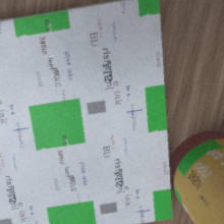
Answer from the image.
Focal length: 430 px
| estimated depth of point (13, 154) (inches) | 10.1 |
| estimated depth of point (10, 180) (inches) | 10.3 |
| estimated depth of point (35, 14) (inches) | 9.6 |
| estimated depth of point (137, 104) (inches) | 10.3 |
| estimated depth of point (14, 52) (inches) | 9.4 |
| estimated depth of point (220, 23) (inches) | 10.6 |
